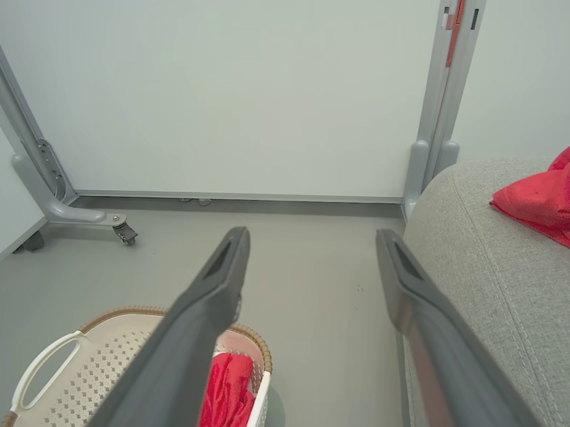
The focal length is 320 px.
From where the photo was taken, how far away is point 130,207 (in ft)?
3.280

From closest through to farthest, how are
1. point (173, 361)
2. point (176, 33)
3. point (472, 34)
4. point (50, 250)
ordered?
point (173, 361), point (472, 34), point (176, 33), point (50, 250)

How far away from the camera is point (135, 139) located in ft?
2.679

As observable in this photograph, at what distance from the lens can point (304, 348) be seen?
0.576 meters

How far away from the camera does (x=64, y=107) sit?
791 millimetres

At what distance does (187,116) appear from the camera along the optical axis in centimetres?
76.1

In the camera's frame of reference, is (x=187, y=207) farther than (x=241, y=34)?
Yes

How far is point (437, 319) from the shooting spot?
2.79 inches

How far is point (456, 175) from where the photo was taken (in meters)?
0.412

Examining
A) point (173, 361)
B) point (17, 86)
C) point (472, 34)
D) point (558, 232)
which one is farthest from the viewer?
point (17, 86)

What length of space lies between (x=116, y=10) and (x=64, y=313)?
641 millimetres

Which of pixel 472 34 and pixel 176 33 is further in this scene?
pixel 176 33

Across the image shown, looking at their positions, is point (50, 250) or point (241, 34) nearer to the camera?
point (241, 34)

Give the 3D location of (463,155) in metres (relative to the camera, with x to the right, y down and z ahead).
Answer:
(0.416, -0.134, 0.716)

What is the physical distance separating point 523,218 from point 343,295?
422 millimetres

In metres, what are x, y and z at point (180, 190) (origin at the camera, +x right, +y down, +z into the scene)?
(-0.287, -0.062, 0.893)

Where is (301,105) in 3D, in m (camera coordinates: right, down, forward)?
(0.038, -0.241, 0.706)

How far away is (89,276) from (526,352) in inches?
33.26

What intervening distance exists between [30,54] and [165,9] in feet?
1.152

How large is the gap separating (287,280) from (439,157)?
45.1 centimetres

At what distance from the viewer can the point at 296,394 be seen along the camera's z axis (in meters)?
0.513

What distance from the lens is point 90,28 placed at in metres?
0.672

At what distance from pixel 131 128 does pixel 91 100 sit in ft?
0.352
